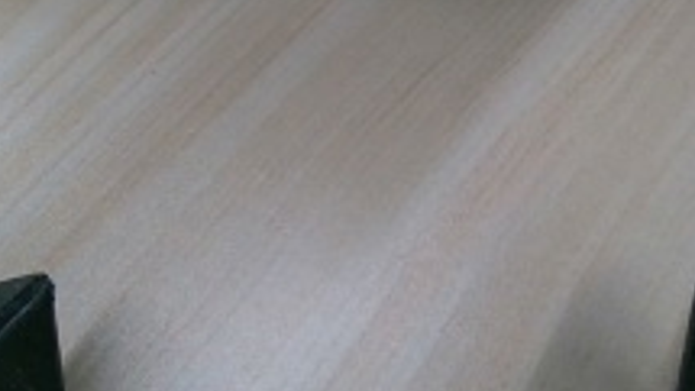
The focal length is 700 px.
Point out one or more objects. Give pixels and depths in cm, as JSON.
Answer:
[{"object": "table", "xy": [263, 198], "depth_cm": 13.2}]

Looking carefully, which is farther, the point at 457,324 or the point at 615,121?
the point at 615,121

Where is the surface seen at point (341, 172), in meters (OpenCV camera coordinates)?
(-0.001, -0.004, 0.137)

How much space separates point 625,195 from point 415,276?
4.6 cm

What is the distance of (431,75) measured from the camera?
153 mm

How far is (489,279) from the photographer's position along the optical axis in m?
0.127

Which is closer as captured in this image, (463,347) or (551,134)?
(463,347)

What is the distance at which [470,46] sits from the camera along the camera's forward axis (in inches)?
6.27

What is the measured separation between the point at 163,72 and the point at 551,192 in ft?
0.270

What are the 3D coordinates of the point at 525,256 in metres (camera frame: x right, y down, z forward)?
(0.032, 0.011, 0.130)

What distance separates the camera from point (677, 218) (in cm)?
13.8

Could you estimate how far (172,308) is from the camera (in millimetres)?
117

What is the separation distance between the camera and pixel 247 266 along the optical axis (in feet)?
0.405

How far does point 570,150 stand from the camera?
0.476 feet

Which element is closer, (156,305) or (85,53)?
(156,305)

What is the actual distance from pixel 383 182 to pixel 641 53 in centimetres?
7.0

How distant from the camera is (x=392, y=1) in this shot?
166 mm

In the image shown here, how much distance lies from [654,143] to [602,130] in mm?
10
